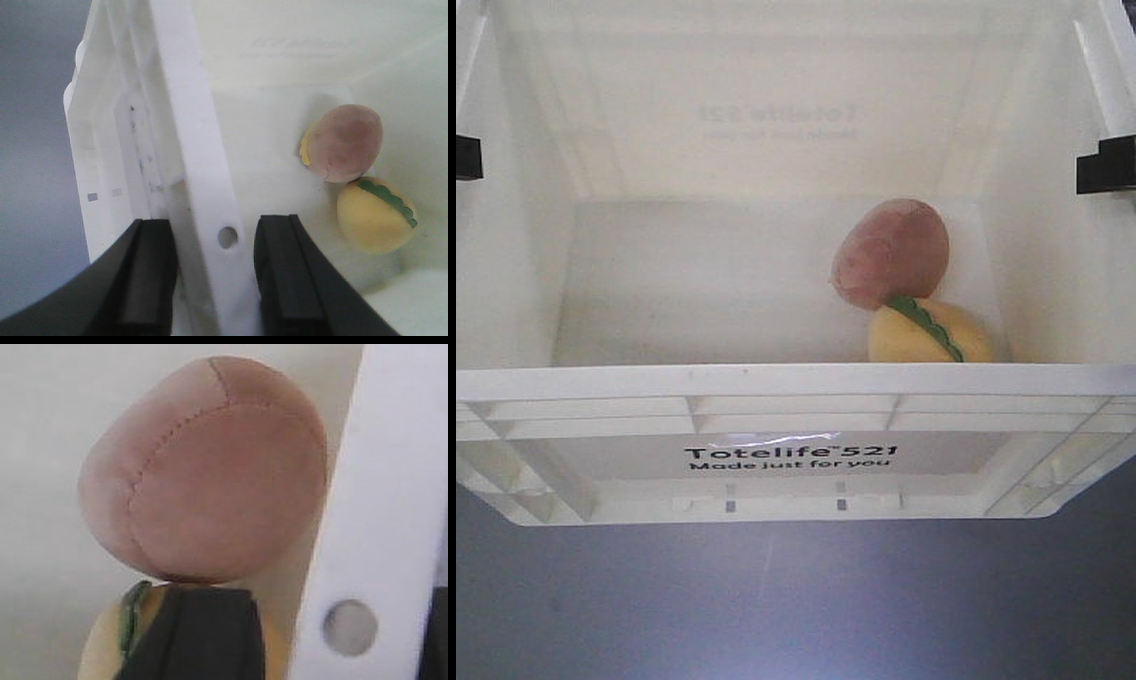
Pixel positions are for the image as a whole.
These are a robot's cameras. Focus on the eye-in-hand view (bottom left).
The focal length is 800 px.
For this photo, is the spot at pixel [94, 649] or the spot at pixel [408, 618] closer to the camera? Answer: the spot at pixel [408, 618]
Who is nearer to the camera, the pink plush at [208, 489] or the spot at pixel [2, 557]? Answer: the pink plush at [208, 489]
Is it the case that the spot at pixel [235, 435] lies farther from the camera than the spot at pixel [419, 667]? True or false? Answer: true
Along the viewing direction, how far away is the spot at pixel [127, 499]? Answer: 27.5 cm
